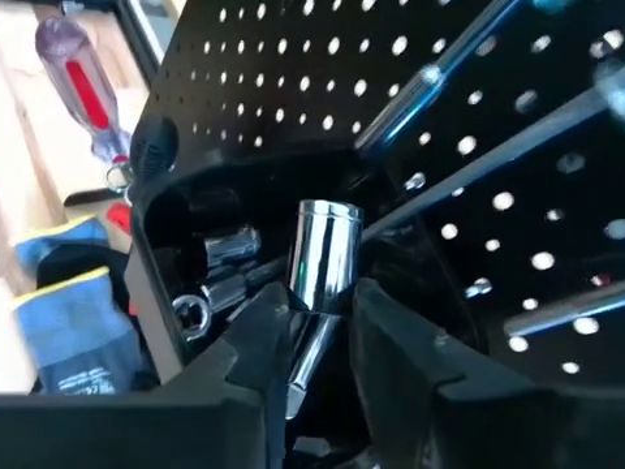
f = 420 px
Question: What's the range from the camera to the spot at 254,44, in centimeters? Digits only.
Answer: 24.3

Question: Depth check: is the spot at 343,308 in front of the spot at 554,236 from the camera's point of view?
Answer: yes

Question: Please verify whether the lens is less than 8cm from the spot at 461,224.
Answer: no

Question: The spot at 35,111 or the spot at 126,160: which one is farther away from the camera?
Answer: spot at 35,111

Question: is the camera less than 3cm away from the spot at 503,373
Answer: no

